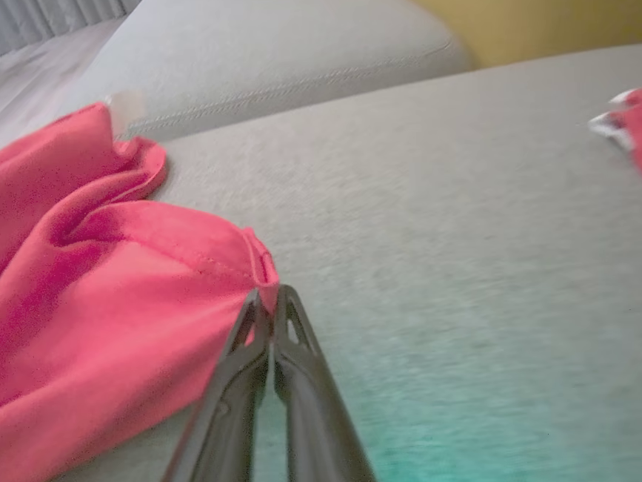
Let me check the distance from pixel (297, 73) to pixel (119, 402). Report lengths in centimetres. Round it. Number only. -> 42
Let me check the distance from pixel (181, 160) to pixel (71, 421). Report lengths in centimetres. Round it. Number only. -> 19
Let me check the distance from pixel (146, 213) to pixel (370, 322). Report lengths in centimetres. Round it. Number only. -> 11
Pixel (370, 322) is how far from the camera? Report lengths in centimetres. Round it. Number only. -> 13
Nearer to camera: pixel (297, 73), or pixel (146, 213)? -> pixel (146, 213)
